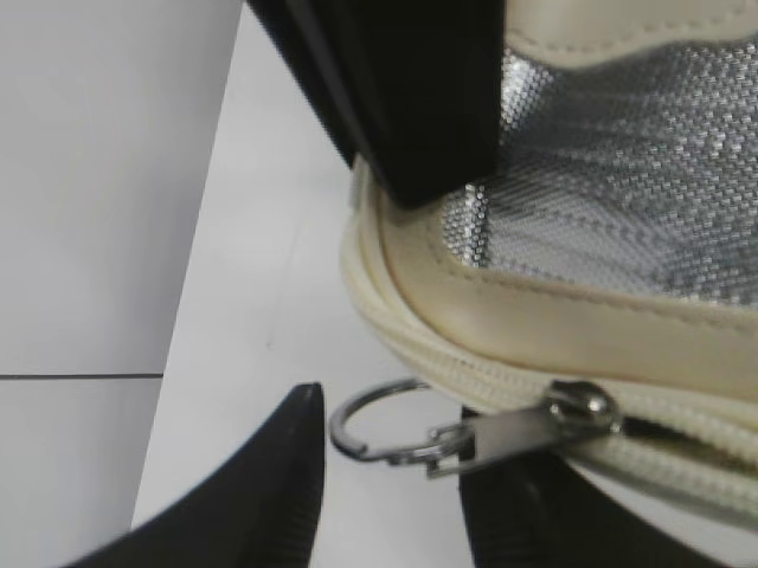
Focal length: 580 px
Relative to my fingers, the slider at x=580, y=408 is on my right.
From the viewpoint of this photo, the slider at x=580, y=408 is 0.09 m away.
In the camera picture, the vertical way to aim at the slider at x=580, y=408 is up.
